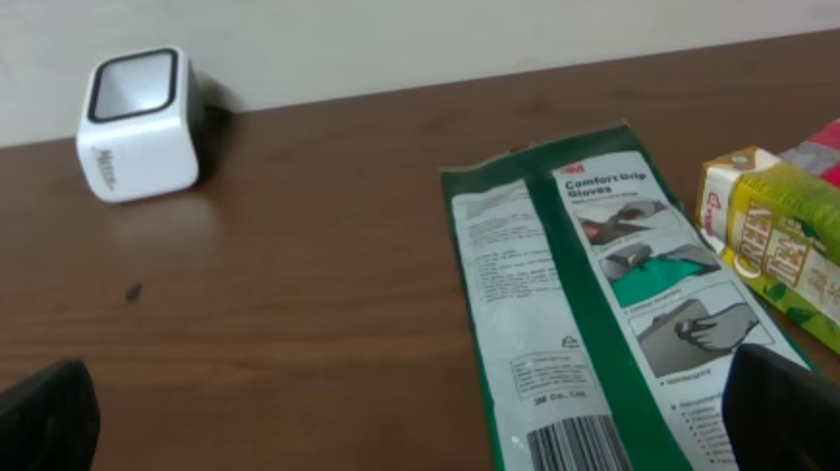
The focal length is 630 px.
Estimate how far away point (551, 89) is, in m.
0.57
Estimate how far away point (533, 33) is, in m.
0.59
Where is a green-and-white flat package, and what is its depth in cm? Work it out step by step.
Pixel: (597, 319)
Opposite edges: (479, 366), (768, 312)
Span in the image = sqrt((768 - 479)**2 + (366 - 312)**2) = 294 px
True span ~ 13.0 cm
Distance from the camera = focal length * true span / span in the image = 630 * 13.0 / 294 = 27.9 cm
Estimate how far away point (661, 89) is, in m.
0.54
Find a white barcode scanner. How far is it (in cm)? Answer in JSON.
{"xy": [138, 122], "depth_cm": 48.0}
